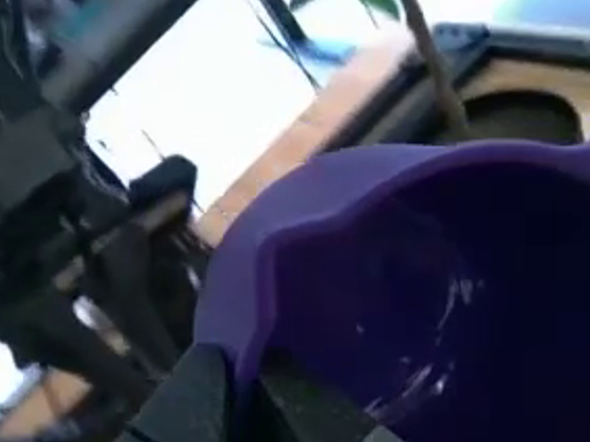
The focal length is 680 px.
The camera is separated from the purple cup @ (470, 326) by 15.0 centimetres.
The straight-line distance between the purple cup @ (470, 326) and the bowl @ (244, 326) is 7.0 centimetres.
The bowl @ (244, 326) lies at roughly 9.5 centimetres from the camera.
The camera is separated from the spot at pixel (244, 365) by 9.2 centimetres.
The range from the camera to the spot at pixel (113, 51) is 87.3 centimetres.
